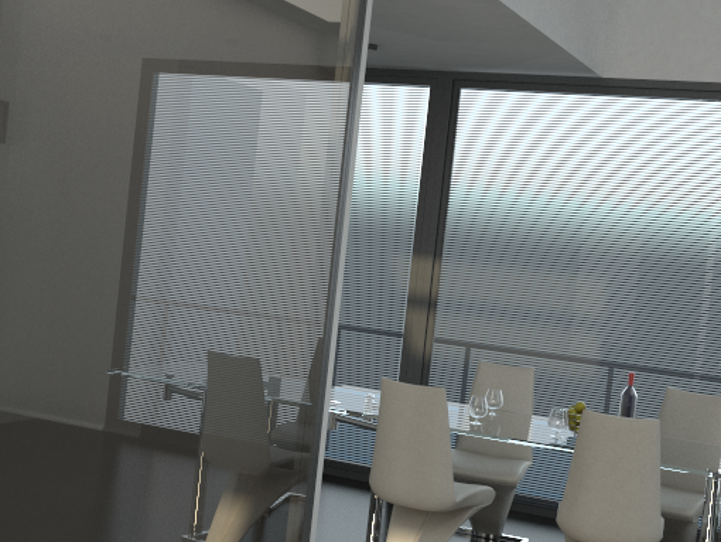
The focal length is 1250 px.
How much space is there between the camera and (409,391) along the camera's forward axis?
18.3 ft

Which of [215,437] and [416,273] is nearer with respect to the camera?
[215,437]

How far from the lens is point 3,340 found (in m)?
2.93

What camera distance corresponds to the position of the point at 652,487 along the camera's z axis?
5.27 meters

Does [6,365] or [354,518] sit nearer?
[6,365]

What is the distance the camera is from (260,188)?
4056 mm

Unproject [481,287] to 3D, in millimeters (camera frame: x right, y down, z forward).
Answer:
(762, 107, 7971)

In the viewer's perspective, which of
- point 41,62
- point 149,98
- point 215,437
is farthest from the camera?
point 215,437

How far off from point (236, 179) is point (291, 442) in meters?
1.09

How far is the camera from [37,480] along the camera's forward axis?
3116 millimetres

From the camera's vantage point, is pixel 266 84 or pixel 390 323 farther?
pixel 390 323

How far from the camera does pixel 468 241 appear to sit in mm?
7985

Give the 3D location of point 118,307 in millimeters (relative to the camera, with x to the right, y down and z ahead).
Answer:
(-656, 99, 3367)

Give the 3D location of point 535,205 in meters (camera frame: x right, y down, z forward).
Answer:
(1.08, -0.40, 7.83)

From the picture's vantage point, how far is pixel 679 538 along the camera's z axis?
6338 mm

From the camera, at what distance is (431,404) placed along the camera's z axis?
218 inches

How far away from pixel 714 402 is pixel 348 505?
2193 mm

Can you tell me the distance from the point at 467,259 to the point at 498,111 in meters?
0.96

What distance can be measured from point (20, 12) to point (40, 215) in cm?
49

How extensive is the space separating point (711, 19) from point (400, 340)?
2.73m

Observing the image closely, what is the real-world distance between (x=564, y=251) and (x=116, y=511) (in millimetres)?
4757

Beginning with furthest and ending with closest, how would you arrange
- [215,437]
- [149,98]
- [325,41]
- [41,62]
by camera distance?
[325,41] > [215,437] > [149,98] > [41,62]

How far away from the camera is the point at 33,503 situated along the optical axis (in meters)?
3.11
